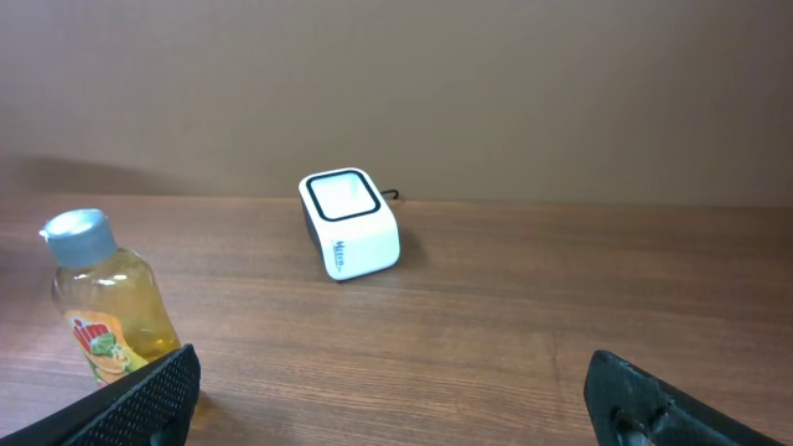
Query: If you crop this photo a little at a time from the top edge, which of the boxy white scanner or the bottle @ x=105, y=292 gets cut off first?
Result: the boxy white scanner
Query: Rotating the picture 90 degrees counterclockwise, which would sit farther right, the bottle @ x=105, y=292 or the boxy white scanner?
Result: the bottle
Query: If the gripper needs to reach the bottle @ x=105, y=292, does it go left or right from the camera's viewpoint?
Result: left
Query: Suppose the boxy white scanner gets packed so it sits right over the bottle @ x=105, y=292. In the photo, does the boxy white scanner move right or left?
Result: left
